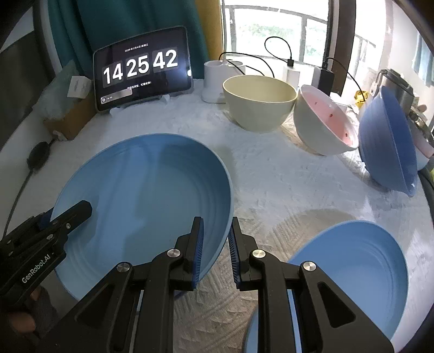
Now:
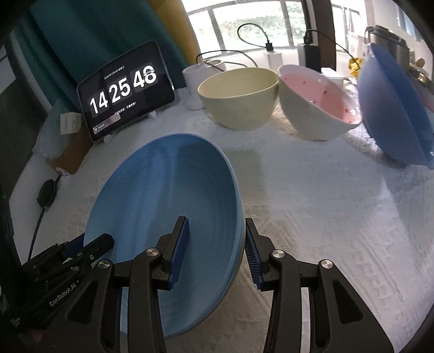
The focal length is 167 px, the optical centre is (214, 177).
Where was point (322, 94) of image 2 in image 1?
[328, 116]
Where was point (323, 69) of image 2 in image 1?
[331, 94]
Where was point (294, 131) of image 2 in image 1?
[300, 142]
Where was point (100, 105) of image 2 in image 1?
[114, 76]
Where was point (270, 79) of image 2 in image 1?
[288, 92]
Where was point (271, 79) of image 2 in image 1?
[288, 93]
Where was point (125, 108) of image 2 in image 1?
[139, 85]
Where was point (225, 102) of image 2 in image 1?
[249, 103]
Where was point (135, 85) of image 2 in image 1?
[154, 64]
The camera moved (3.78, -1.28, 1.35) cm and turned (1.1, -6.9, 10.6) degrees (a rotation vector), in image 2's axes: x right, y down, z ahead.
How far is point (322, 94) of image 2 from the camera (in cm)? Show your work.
In image 1: (328, 116)
Lens distortion: too large to triangulate
Depth by eye ~ 18.7 cm
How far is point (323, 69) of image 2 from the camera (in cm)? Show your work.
In image 1: (331, 94)
Lens distortion: too large to triangulate
Depth by eye ~ 26.3 cm
